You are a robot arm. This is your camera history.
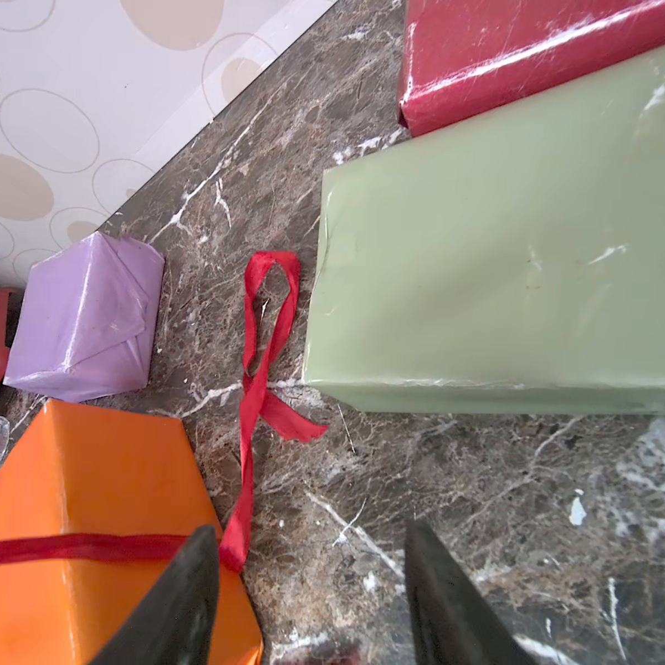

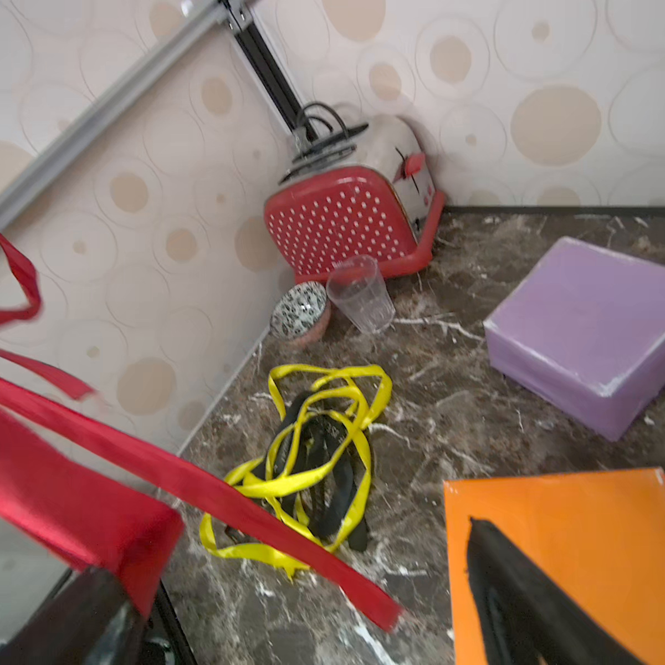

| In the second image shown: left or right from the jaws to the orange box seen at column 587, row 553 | right |
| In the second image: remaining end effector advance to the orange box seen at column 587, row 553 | 9 cm |
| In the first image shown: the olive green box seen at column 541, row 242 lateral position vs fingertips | right 9 cm |
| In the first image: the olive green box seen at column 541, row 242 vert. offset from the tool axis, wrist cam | up 5 cm |
